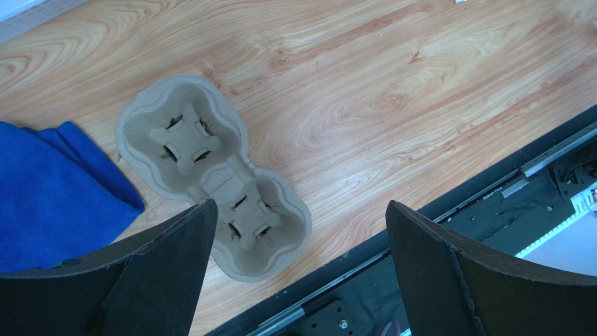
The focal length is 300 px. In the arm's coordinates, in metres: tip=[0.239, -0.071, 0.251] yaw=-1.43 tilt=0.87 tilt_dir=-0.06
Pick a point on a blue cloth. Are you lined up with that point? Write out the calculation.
Blue cloth: at (56, 196)
Spot straight below the gripper: (263, 184)
Error right in the picture ≈ -0.207 m
Error up in the picture ≈ -0.013 m
Picture right, in the arm's axes = (cos(yaw), sin(yaw)) = (cos(-1.43), sin(-1.43)) = (0.140, -0.990)
Picture up, in the arm's axes = (-sin(yaw), cos(yaw)) = (0.990, 0.140)
Move = error right · picture right + error up · picture up = -0.207 · (0.140, -0.990) + (-0.013) · (0.990, 0.140) = (-0.042, 0.203) m
New position = tip + move = (0.239, -0.071) + (-0.042, 0.203) = (0.197, 0.132) m
Length of the move = √((-0.042)² + 0.203²) = 0.207 m
Lined up (within 0.02 m)? 0.207 ≥ 0.02, so no
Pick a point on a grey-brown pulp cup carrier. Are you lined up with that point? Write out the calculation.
Grey-brown pulp cup carrier: at (210, 175)
Spot straight below the gripper: (263, 184)
Error right in the picture ≈ -0.053 m
Error up in the picture ≈ 0.011 m
Picture right, in the arm's axes = (cos(yaw), sin(yaw)) = (cos(-1.43), sin(-1.43)) = (0.140, -0.990)
Picture up, in the arm's axes = (-sin(yaw), cos(yaw)) = (0.990, 0.140)
Move = error right · picture right + error up · picture up = -0.053 · (0.140, -0.990) + 0.011 · (0.990, 0.140) = (0.003, 0.054) m
New position = tip + move = (0.239, -0.071) + (0.003, 0.054) = (0.242, -0.017) m
Length of the move = √(0.003² + 0.054²) = 0.054 m
Lined up (within 0.02 m)? 0.054 ≥ 0.02, so no
